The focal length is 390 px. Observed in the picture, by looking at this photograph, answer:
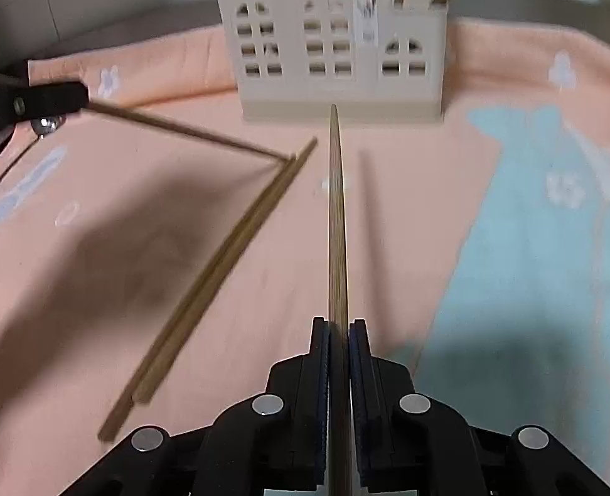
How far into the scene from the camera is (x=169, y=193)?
11.52 inches

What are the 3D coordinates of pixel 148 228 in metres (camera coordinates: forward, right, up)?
(0.265, -0.114, 0.014)

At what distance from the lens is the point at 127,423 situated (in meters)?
0.162

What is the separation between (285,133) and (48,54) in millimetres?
442

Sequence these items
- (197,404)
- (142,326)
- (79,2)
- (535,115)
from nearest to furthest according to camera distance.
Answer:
(197,404) → (142,326) → (535,115) → (79,2)

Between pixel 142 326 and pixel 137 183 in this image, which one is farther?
pixel 137 183

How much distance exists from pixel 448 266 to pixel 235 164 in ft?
0.618

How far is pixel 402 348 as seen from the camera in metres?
0.176

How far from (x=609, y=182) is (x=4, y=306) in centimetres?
48.4

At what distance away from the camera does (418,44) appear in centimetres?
26.8

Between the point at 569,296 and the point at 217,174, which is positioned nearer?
the point at 569,296

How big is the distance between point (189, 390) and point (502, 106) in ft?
1.197

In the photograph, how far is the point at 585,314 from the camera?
16.5 cm

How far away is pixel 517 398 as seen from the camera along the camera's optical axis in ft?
0.478

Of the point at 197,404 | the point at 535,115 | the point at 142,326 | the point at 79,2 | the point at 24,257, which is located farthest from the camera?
the point at 79,2

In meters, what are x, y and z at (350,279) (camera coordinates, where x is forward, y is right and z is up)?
(0.210, 0.025, -0.017)

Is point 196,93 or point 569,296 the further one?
point 196,93

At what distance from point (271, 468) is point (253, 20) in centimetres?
31.9

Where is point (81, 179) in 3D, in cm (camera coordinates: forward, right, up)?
(33.8, -22.6, 6.6)

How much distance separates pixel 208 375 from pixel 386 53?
26.5 cm

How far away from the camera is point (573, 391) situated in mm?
140

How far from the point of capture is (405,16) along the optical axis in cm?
25.1

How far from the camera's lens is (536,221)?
21.9 centimetres
